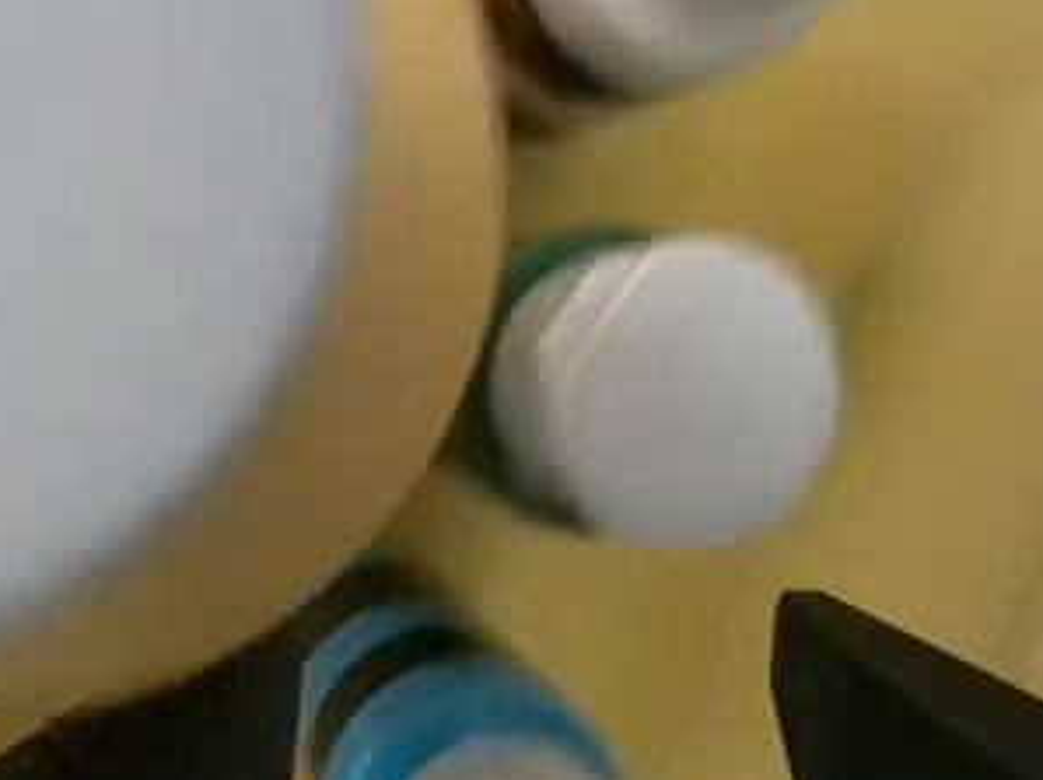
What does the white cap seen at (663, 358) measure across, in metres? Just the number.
0.031
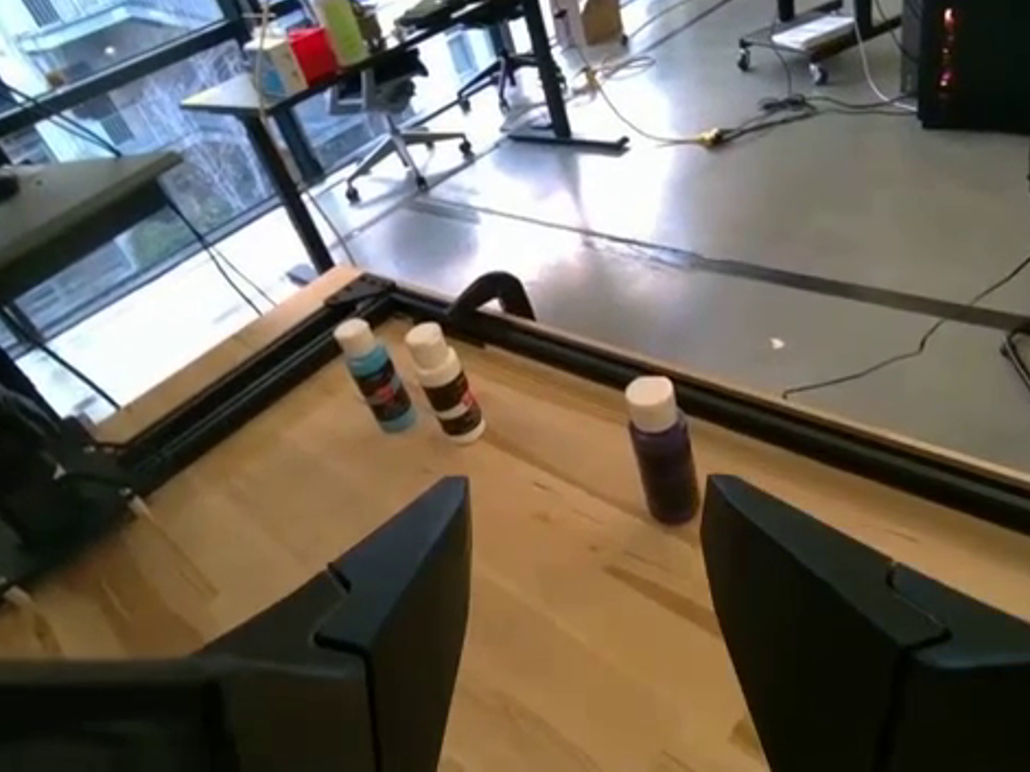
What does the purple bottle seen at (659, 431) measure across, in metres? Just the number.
0.033
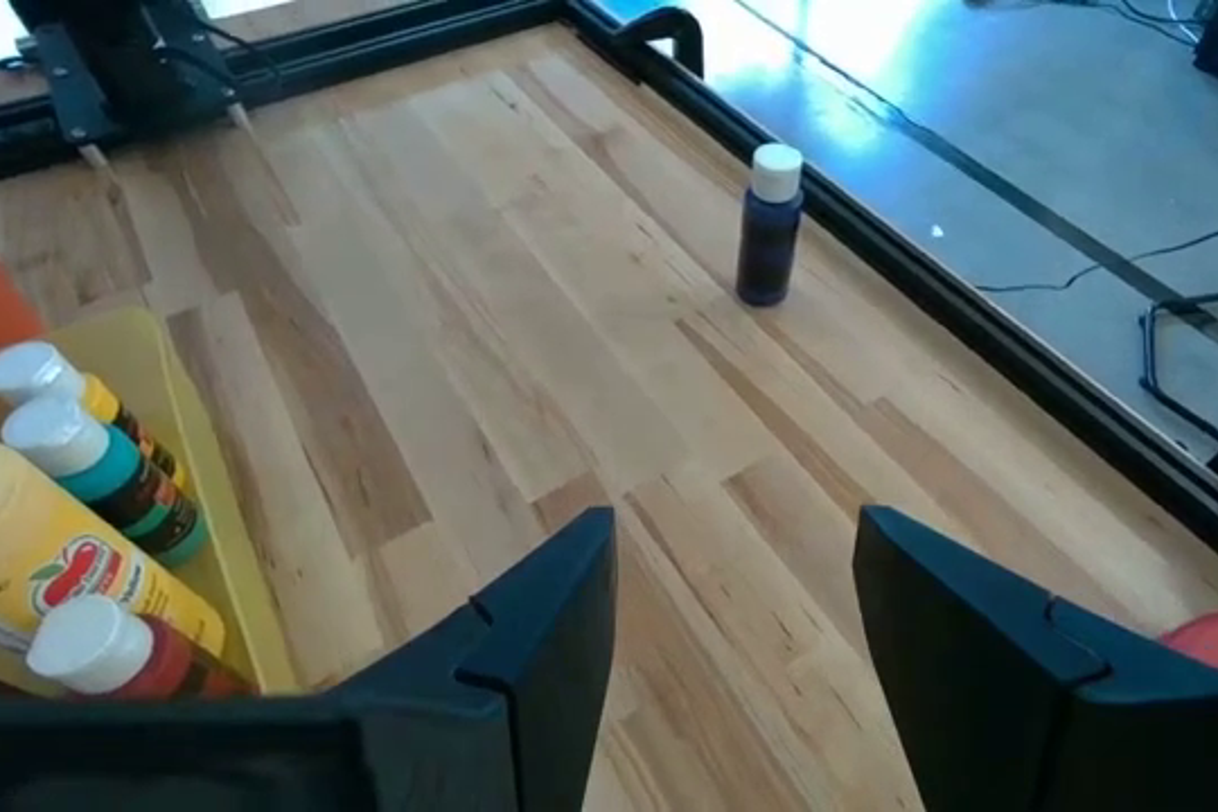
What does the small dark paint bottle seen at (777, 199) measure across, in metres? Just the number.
0.031
